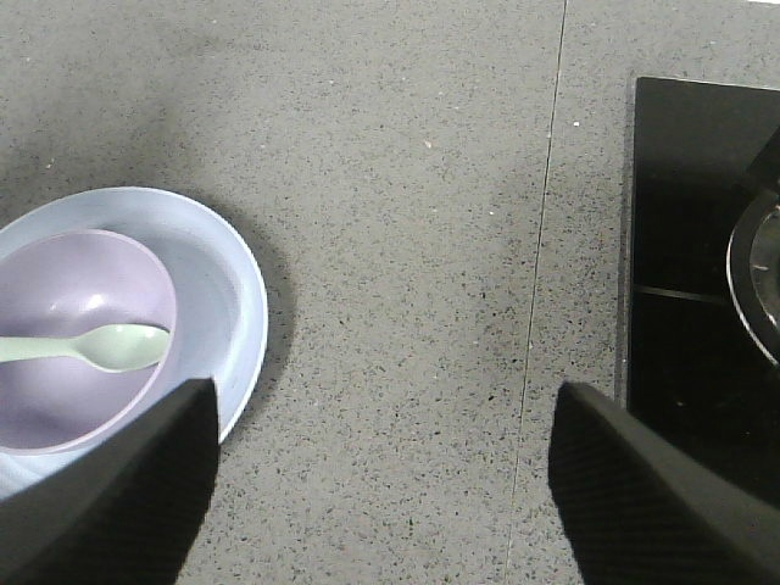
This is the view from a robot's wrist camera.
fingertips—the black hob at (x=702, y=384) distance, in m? about 0.31 metres
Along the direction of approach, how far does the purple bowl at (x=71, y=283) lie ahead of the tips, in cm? about 28 centimetres
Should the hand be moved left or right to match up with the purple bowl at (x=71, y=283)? left
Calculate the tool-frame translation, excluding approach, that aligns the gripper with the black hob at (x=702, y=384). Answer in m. 0.19 metres right, then 0.12 metres down
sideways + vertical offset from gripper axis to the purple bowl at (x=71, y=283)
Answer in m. 0.21 metres left, then 0.08 metres down
